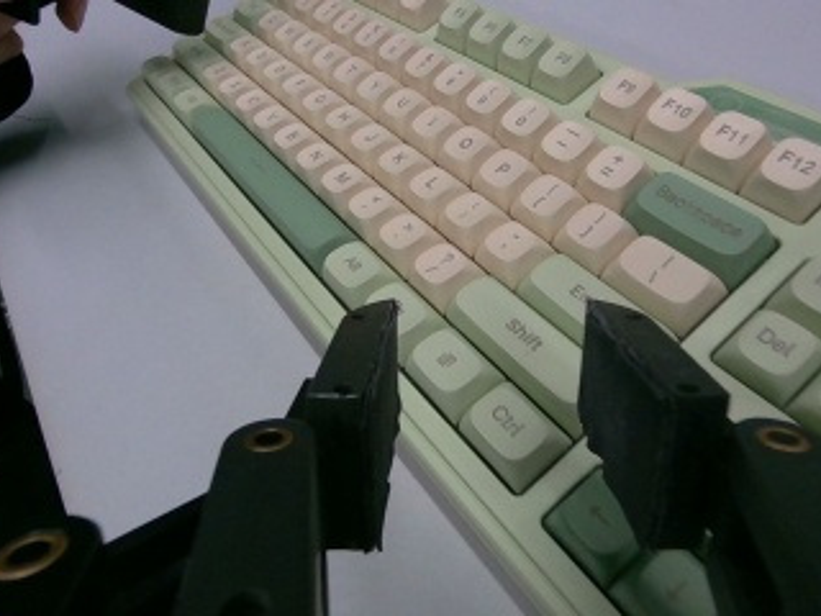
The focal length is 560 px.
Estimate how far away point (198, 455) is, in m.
0.177
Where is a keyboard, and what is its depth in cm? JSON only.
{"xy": [442, 162], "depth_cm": 19.5}
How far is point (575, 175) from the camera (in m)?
0.174
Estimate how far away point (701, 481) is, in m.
0.072
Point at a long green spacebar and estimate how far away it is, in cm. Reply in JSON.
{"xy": [314, 229], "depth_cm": 18.4}
